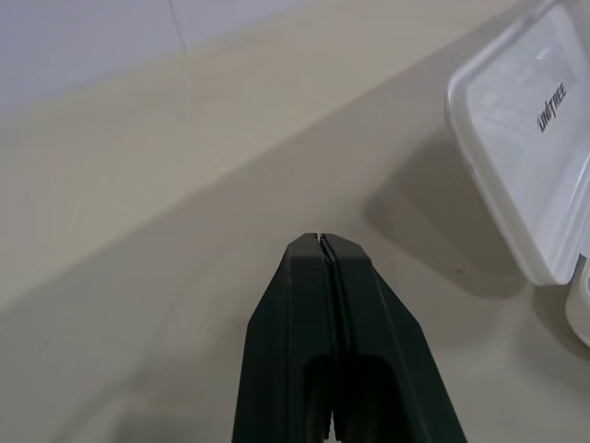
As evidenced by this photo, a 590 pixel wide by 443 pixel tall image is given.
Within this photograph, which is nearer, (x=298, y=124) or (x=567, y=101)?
(x=567, y=101)

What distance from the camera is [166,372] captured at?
5.12 inches

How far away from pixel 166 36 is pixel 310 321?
1.649ft

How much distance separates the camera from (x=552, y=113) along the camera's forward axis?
17.7cm

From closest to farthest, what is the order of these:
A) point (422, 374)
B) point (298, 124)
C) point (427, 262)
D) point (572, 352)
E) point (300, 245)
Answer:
point (422, 374), point (300, 245), point (572, 352), point (427, 262), point (298, 124)

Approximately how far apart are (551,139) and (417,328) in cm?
15.6

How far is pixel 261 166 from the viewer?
0.799ft

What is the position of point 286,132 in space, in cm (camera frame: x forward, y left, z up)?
(27.9, 0.7, 6.9)

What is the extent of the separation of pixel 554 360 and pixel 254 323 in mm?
128

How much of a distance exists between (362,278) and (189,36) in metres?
0.51

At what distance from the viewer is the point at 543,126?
16.7cm

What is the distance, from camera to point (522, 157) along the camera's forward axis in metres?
0.14

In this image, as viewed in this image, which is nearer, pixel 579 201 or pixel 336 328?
pixel 336 328

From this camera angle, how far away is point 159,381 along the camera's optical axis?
0.418 ft

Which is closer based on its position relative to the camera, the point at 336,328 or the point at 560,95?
the point at 336,328

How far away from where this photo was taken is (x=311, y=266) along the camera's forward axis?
75mm

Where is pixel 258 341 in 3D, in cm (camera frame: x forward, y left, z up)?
(6.3, 0.6, -2.1)

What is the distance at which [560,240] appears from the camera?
145mm

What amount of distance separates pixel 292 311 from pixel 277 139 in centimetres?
22.0

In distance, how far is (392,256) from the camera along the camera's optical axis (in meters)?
0.17

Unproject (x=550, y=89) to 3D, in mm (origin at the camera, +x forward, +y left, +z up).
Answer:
(179, -128, 67)

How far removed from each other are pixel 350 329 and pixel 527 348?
0.369 ft

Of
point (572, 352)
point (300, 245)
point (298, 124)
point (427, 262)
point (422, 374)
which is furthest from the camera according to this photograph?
point (298, 124)
